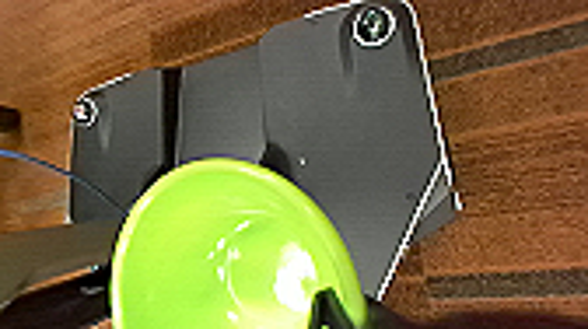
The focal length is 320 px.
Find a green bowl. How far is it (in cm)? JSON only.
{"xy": [232, 253], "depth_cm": 17.0}
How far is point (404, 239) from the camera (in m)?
0.373
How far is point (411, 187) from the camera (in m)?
0.384
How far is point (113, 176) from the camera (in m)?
0.571
